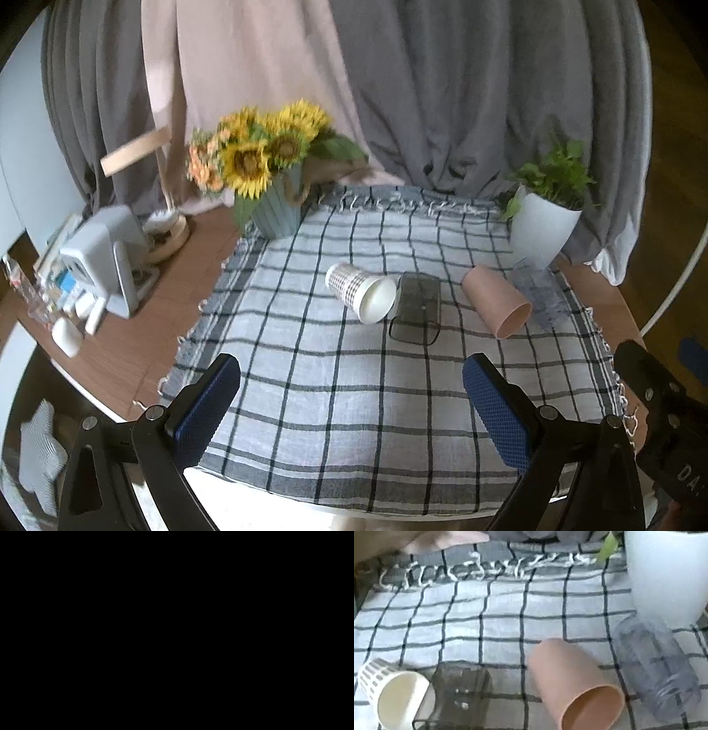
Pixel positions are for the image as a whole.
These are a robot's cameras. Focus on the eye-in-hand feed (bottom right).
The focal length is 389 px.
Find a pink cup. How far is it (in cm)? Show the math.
Position in the image: (577, 688)
Opposite edges: (546, 709), (598, 665)
Size in the image = √((598 − 546)² + (709 − 665)²) = 68 px
Real size ≈ 6.8 cm
Distance = focal length × real size / size in the image = 389 × 6.8 / 68 = 38.9 cm
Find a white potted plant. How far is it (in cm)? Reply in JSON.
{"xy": [673, 570], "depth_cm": 46.4}
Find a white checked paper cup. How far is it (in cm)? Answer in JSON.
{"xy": [395, 690], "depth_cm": 38.8}
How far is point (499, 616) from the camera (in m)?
0.57
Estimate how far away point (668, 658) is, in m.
0.40
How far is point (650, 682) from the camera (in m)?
0.39
